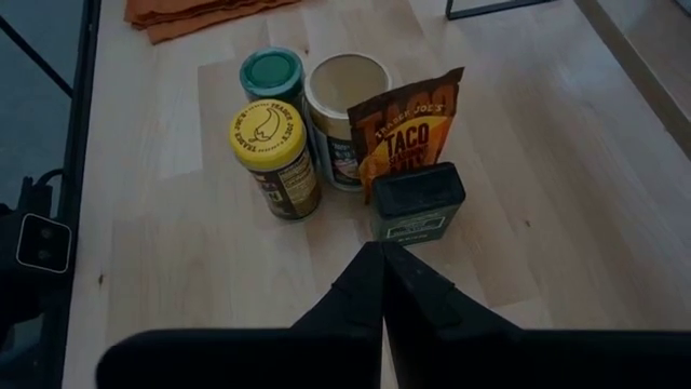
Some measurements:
> Using the wrist camera's axes, express the position of the small dark green box at (418, 196) relative to the taco packet at (402, 120) as left/right, up/down and forward/back distances. (Unit: inches) Positive means left and up and forward.
[-0.4, -2.0, -0.2]
> When the small dark green box at (418, 196) is moved to the yellow-lidded jar at (267, 128), does it go right or left in the photo?
left
> width of the yellow-lidded jar at (267, 128) more than 0.8 inches? Answer yes or no.
Yes
> From the small dark green box at (418, 196), in which camera directions and by how much does the tan-lidded jar at (349, 77) lie? Left/right, up/down, forward/back please. (Unit: inches) Use signs: + is left and up and forward.
[1.8, 3.2, 0.3]
> I need the image direction: is the yellow-lidded jar at (267, 128) up or down from the small dark green box at (418, 196) in this shot?
up
